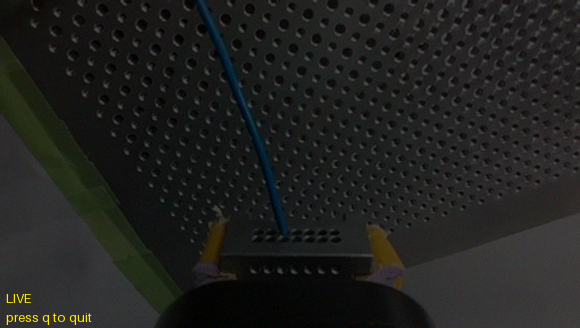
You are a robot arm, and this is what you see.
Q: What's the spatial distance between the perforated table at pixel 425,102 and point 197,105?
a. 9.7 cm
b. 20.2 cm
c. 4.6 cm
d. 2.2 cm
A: b.
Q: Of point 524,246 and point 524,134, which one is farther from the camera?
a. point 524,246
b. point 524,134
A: a.
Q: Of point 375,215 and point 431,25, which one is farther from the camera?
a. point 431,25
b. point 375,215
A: b.
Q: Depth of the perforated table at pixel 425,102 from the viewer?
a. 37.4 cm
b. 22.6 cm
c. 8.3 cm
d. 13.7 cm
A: a.
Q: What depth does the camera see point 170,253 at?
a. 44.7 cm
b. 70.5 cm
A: a.
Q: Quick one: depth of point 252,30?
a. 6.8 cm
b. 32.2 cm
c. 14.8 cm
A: b.
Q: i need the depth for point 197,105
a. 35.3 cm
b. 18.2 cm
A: a.
